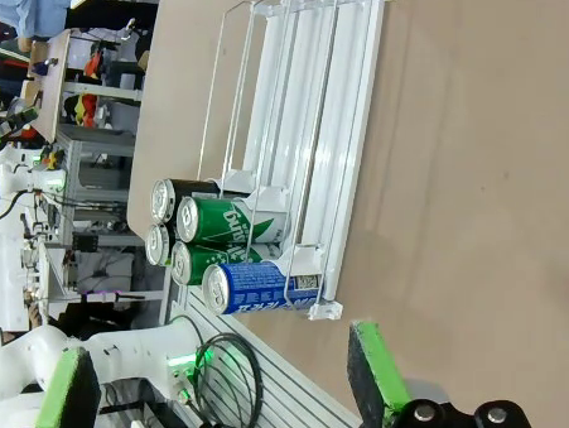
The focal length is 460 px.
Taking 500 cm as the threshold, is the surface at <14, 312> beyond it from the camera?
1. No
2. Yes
1.
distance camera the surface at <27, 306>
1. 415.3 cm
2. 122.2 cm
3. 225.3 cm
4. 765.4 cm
3.
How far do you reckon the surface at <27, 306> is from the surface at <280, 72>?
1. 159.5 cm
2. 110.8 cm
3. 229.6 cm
3.
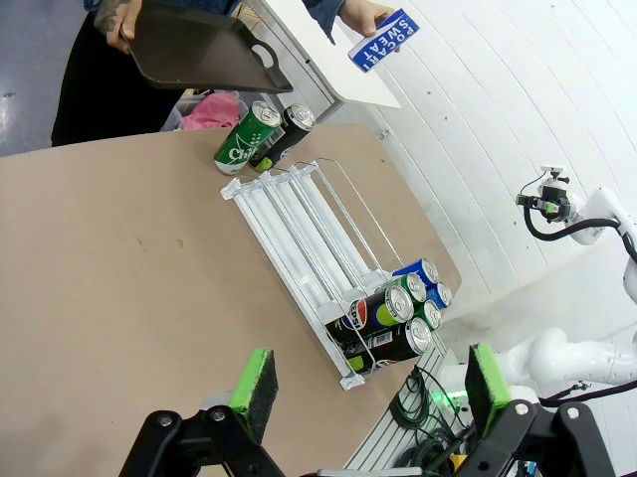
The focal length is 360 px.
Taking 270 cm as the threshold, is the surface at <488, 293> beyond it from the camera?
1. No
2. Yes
1.
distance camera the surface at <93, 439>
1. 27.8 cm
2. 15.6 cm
1.
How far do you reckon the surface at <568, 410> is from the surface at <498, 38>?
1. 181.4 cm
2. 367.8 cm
1.
